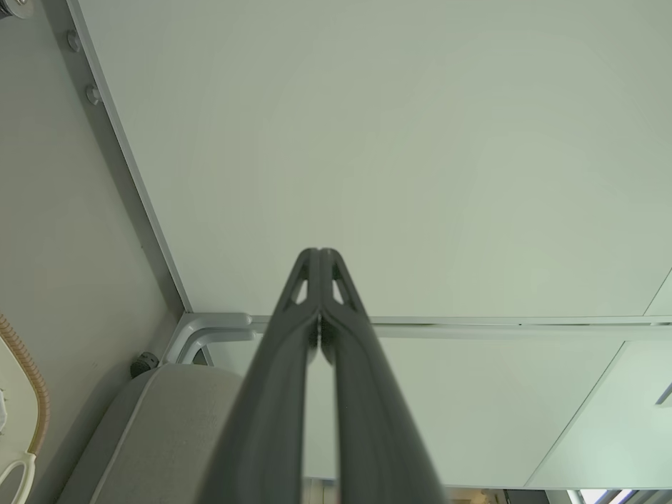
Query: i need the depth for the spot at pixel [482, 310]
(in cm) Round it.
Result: The spot at pixel [482, 310] lies at roughly 89 cm from the camera.
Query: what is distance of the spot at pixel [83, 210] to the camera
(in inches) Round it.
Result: The camera is separated from the spot at pixel [83, 210] by 25 in.
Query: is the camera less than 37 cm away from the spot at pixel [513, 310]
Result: no
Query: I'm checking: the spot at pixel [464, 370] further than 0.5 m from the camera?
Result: yes
